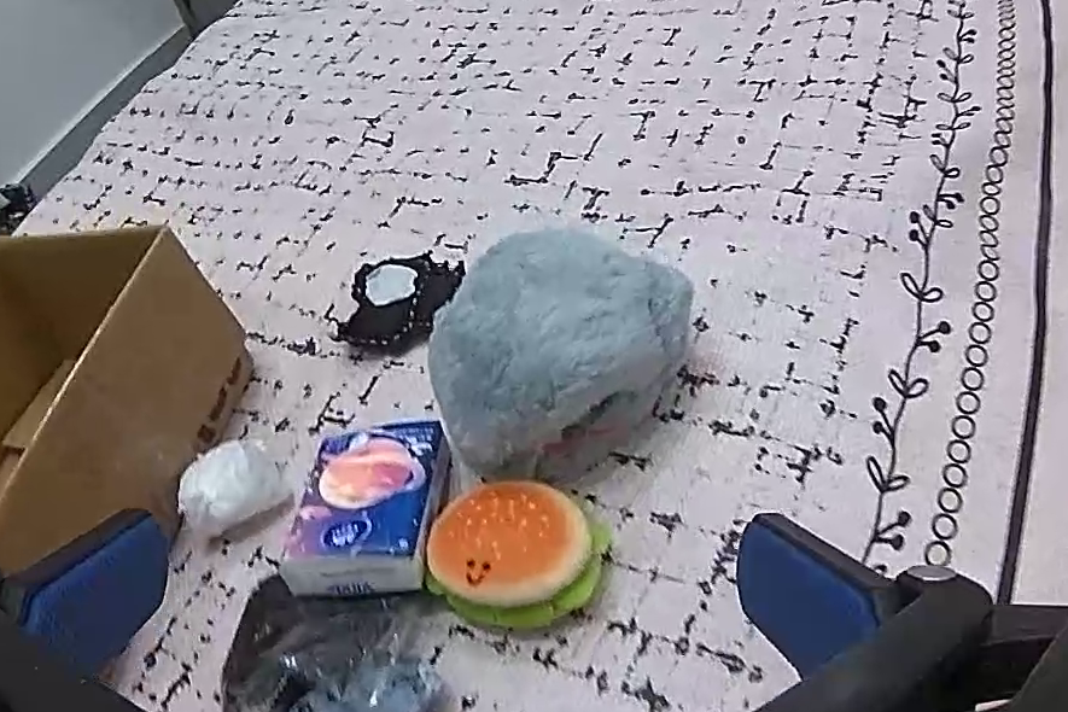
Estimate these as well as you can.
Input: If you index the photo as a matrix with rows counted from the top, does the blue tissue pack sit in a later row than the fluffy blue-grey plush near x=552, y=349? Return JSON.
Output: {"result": "yes"}
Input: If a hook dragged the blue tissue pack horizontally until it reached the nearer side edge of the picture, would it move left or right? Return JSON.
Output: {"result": "left"}
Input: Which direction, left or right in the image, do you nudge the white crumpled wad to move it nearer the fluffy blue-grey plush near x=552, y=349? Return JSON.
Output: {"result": "right"}
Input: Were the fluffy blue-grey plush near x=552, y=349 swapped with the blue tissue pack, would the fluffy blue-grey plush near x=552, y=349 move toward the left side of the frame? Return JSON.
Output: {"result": "yes"}
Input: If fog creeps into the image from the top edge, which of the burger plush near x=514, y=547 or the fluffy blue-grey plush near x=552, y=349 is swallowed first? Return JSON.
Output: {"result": "the fluffy blue-grey plush"}
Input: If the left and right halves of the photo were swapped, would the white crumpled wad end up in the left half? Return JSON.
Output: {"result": "no"}
